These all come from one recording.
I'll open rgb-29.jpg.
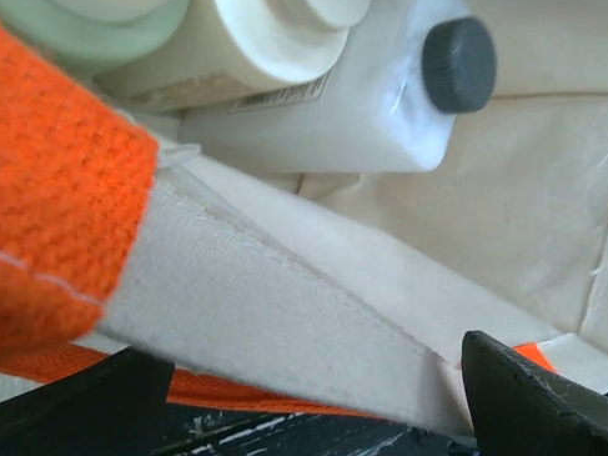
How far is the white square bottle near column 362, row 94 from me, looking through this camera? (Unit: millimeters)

186 mm.

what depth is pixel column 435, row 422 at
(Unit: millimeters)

118 mm.

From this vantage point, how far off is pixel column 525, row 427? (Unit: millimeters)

93 mm.

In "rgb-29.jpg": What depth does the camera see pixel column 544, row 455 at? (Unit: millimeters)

84 mm.

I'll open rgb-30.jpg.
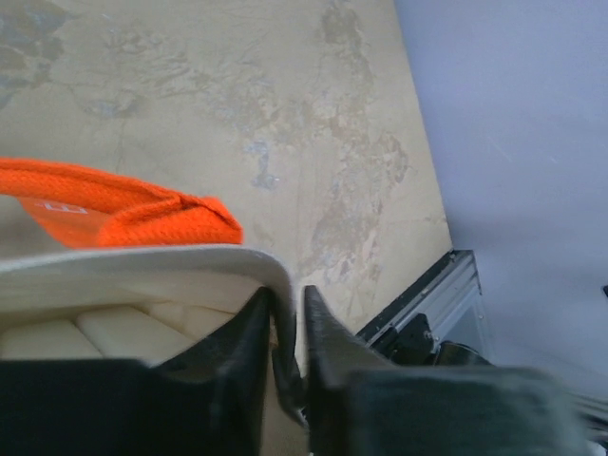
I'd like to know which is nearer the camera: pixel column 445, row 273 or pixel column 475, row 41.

Pixel column 475, row 41.

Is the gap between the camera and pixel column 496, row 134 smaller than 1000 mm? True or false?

True.

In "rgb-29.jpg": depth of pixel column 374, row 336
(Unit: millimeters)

105 mm.

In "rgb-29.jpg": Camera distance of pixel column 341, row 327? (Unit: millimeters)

98 mm.

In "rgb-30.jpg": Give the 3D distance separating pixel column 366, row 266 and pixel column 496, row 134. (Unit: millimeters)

315 mm.

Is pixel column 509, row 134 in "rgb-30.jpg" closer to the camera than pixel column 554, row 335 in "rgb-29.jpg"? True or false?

False.

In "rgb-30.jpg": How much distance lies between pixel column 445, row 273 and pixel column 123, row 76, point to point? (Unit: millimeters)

584 mm.

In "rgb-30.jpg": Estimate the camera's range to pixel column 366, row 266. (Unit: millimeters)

536 mm.

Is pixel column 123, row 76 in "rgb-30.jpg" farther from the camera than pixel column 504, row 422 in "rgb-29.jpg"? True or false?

True.

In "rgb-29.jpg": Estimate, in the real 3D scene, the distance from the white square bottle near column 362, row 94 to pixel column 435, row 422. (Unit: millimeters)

121 mm.

